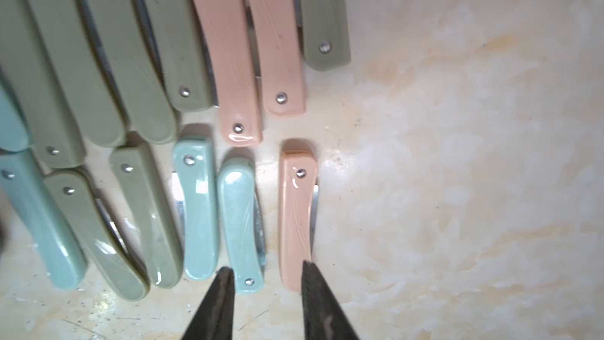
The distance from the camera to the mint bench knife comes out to 0.16 m.
